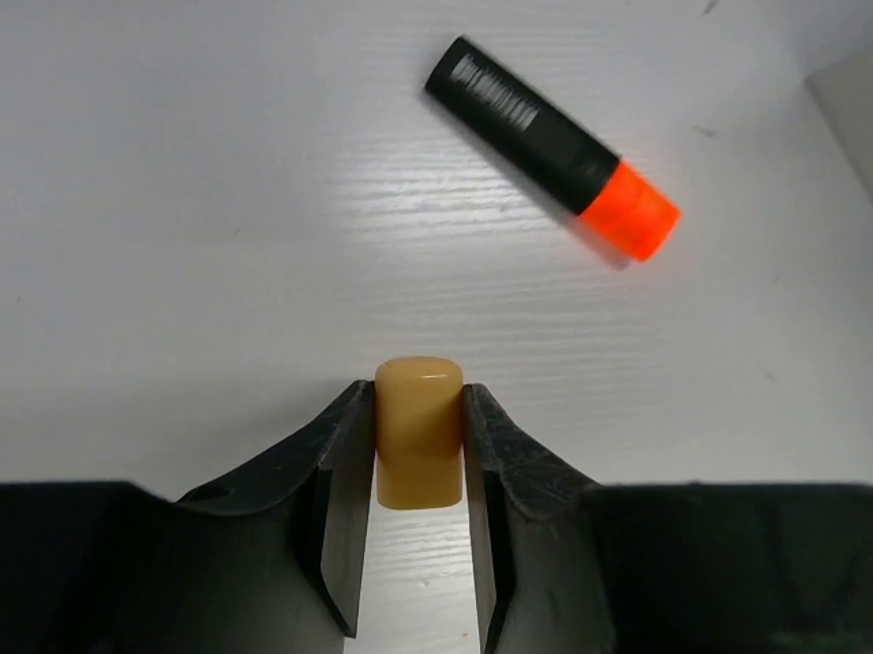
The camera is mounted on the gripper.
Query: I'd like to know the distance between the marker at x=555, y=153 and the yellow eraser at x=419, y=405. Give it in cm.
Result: About 10.5 centimetres, straight-line.
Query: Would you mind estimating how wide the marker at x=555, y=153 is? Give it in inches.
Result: Close to 0.9 inches.
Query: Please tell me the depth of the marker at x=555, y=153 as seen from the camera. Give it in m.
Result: That's 0.187 metres.
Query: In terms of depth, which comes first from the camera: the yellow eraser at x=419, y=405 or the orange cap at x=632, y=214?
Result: The closer one is the yellow eraser.
